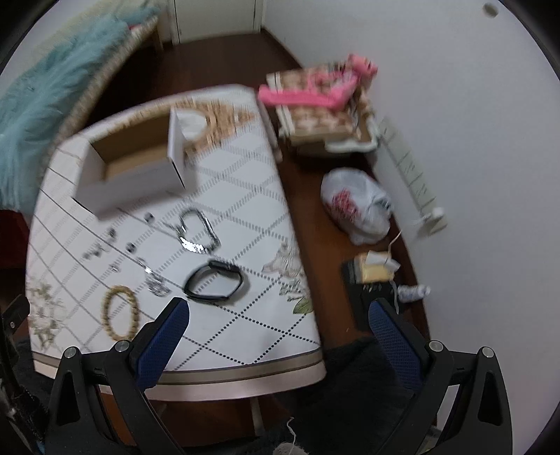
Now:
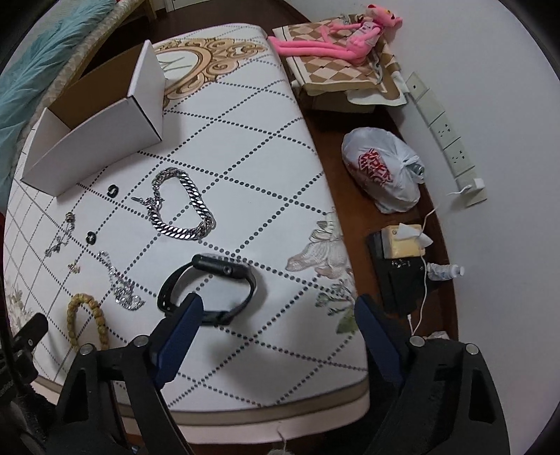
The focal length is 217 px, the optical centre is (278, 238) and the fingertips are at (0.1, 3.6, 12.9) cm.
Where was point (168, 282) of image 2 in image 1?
[189, 276]
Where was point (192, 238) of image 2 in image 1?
[205, 251]
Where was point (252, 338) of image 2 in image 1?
[240, 314]
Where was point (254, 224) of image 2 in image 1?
[244, 244]
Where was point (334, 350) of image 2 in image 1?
[292, 325]
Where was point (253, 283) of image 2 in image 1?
[242, 278]
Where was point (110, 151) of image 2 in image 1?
[147, 189]
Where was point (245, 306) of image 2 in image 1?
[236, 293]
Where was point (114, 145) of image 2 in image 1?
[151, 185]
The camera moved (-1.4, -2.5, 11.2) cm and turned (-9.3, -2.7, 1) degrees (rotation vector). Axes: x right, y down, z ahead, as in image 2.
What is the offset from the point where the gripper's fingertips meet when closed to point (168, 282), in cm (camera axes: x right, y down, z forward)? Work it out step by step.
Same point in image 1: (189, 276)
Lens distortion: large, but it has little effect on this depth
With the camera's turn undone = (189, 276) rotated by (9.3, 2.7, -1) degrees = (202, 241)
Parallax in y = 241 - 282 = -41 px
Pixels from centre = 241 - 238 = 3 px
Depth = (focal length · move down - pixels from centre · move ahead) / parallax = (217 · (-2.5) - 3 · 11.2) / (-41) = (-542.5 - 33.6) / (-41) = -576.1 / (-41) = 14.1 cm
Right of the camera ≈ -8.1 cm
Down from the camera ≈ 3.2 cm
Offset = (right, down, depth) - fingertips = (-8.1, 3.2, 14.1) - (0.1, 3.6, 12.9) = (-8.2, -0.4, 1.2) cm
Between the fingers? no
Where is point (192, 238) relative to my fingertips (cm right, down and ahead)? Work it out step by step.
Same point in image 1: (205, 251)
Lens distortion: small
With the camera's turn undone = (205, 251) rotated by (9.3, 2.7, -1) degrees = (216, 217)
Parallax in x = 216 - 192 = 24 px
Pixels from centre = 216 - 278 = -62 px
Depth = (focal length · move right - pixels from centre · move ahead) / parallax = (217 · (-1.4) - (-62) · 11.2) / 24 = (-303.8 - (-694.4)) / 24 = 390.6 / 24 = 16.3 cm
Right of the camera ≈ -6.8 cm
Down from the camera ≈ 0.0 cm
Offset = (right, down, depth) - fingertips = (-6.8, 0.0, 16.3) - (0.1, 3.6, 12.9) = (-6.9, -3.6, 3.4) cm
Between the fingers? no
